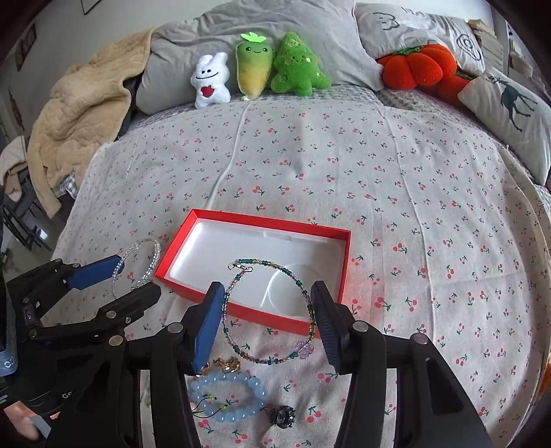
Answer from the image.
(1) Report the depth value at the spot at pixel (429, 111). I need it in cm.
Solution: 36.6 cm.
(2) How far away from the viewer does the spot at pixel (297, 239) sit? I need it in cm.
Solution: 20.9 cm.
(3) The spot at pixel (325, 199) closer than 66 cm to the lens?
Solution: Yes.
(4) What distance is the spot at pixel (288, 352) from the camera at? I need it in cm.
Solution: 18.1 cm.
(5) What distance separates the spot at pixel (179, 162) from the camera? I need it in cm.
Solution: 39.4 cm.
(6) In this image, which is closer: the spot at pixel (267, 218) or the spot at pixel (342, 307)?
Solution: The spot at pixel (342, 307).
